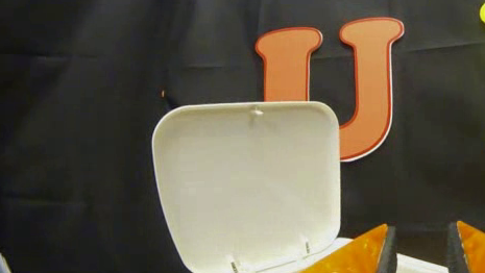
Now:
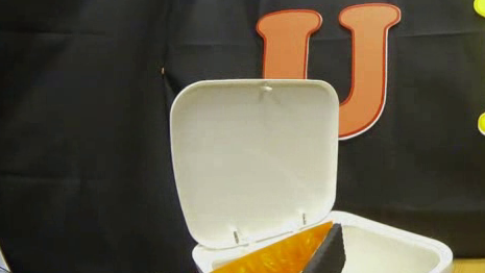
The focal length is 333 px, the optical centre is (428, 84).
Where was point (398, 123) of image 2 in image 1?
[407, 142]
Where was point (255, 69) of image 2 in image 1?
[256, 90]
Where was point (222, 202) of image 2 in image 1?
[217, 232]
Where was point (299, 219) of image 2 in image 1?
[303, 247]
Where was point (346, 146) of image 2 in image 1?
[350, 168]
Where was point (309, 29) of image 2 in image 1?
[309, 47]
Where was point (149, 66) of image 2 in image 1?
[149, 89]
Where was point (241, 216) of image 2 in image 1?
[238, 245]
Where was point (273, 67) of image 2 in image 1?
[275, 87]
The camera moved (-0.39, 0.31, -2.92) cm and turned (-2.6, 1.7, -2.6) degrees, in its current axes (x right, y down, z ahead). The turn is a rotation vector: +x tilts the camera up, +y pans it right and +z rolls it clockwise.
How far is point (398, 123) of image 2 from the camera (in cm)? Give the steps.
In image 1: (407, 142)
Lens distortion: too large to triangulate
Depth by eye: about 59.0 cm
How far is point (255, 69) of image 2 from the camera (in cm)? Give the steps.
In image 1: (256, 90)
Lens distortion: too large to triangulate
Depth by eye: about 64.0 cm
